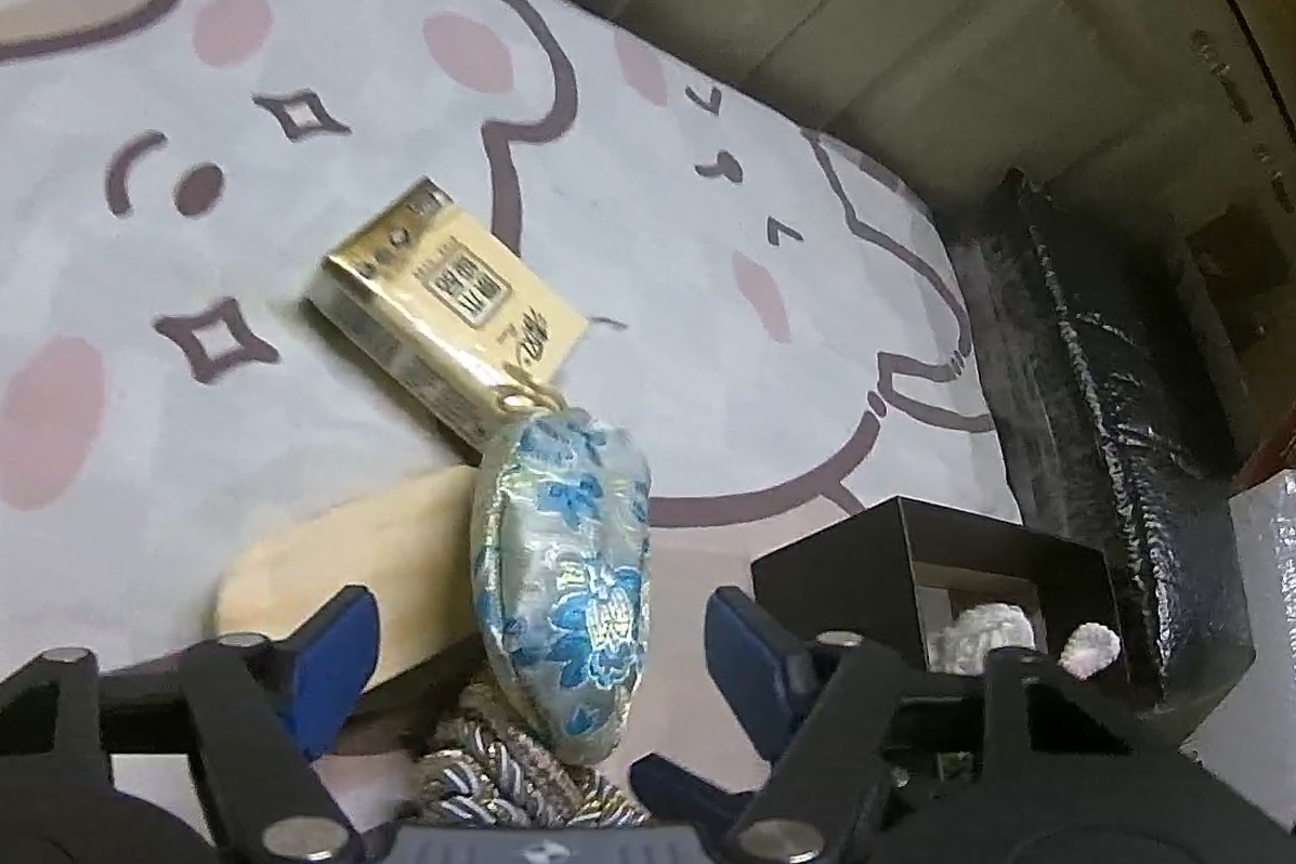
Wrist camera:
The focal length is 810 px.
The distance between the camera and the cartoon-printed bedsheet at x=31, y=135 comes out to 214 millimeters.
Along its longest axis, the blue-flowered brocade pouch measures 83 millimeters.
